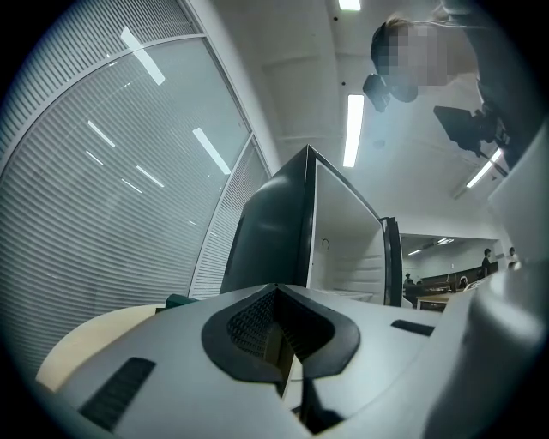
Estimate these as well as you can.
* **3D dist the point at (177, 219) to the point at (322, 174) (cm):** 78.4
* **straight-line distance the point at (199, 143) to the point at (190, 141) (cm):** 7.9
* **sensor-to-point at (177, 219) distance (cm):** 65.3
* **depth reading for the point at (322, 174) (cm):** 24.6
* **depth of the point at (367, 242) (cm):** 41.2
